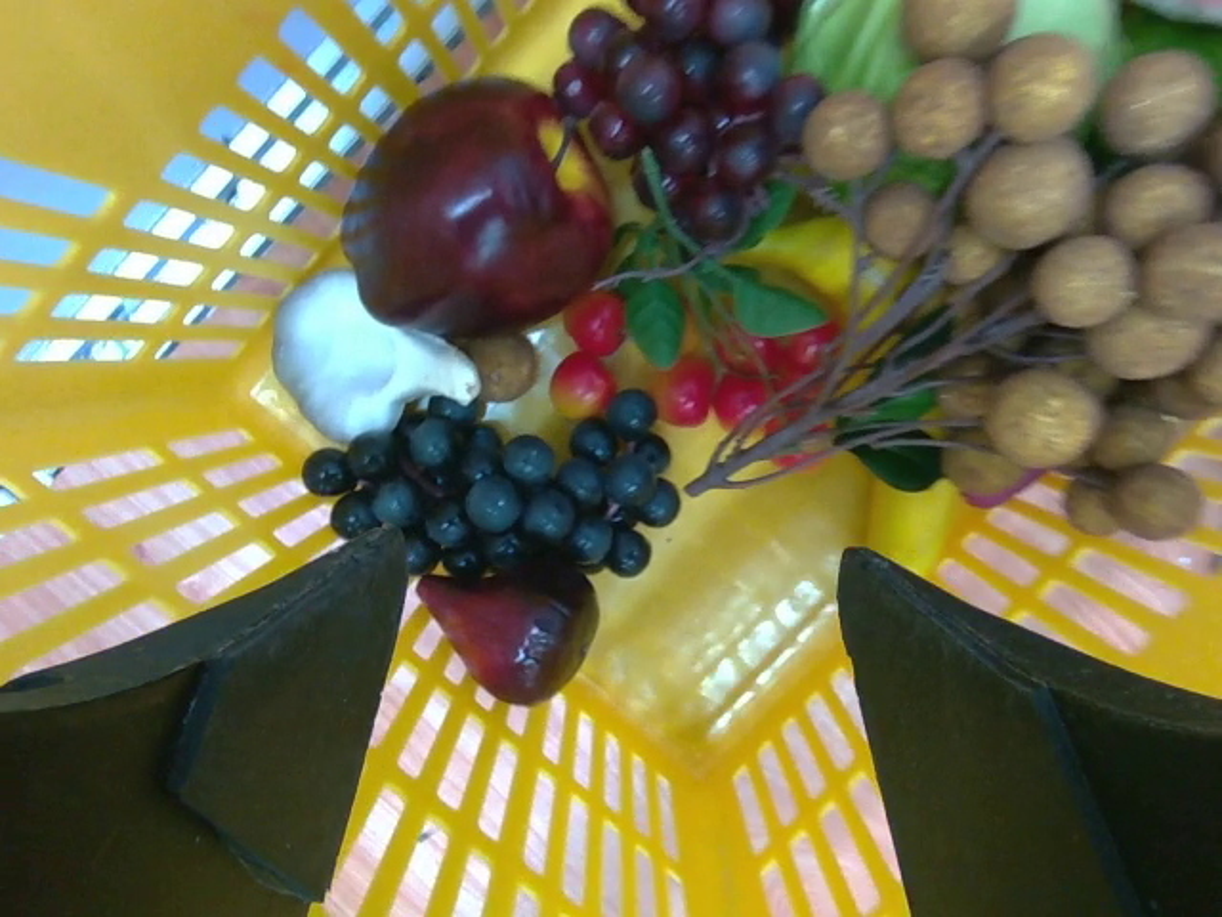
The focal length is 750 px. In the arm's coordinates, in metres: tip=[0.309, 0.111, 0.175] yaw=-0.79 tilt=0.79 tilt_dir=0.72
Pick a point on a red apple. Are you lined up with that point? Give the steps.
Red apple: at (468, 214)
Spot straight below the gripper: (604, 489)
Gap right in the image ≈ -0.042 m
Gap up in the image ≈ 0.084 m
Image right, in the arm's axes = (cos(yaw), sin(yaw)) = (cos(-0.79), sin(-0.79)) = (0.704, -0.710)
Image up, in the arm's axes = (-sin(yaw), cos(yaw)) = (0.710, 0.704)
Move = gap right · image right + gap up · image up = -0.042 · (0.704, -0.710) + 0.084 · (0.710, 0.704) = (0.030, 0.089) m
Target = tip + move = (0.309, 0.111) + (0.030, 0.089) = (0.339, 0.200) m
Length of the move = √(0.030² + 0.089²) = 0.094 m
Lined up (within 0.02 m)? 0.094 ≥ 0.02, so no
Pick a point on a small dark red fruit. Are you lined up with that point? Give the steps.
Small dark red fruit: at (512, 635)
Spot straight below the gripper: (604, 489)
Gap right in the image ≈ -0.029 m
Gap up in the image ≈ -0.044 m
Image right, in the arm's axes = (cos(yaw), sin(yaw)) = (cos(-0.79), sin(-0.79)) = (0.704, -0.710)
Image up, in the arm's axes = (-sin(yaw), cos(yaw)) = (0.710, 0.704)
Move = gap right · image right + gap up · image up = -0.029 · (0.704, -0.710) + (-0.044) · (0.710, 0.704) = (-0.052, -0.010) m
Target = tip + move = (0.309, 0.111) + (-0.052, -0.010) = (0.257, 0.101) m
Length of the move = √((-0.052)² + (-0.010)²) = 0.053 m
Lined up (within 0.02 m)? 0.053 ≥ 0.02, so no
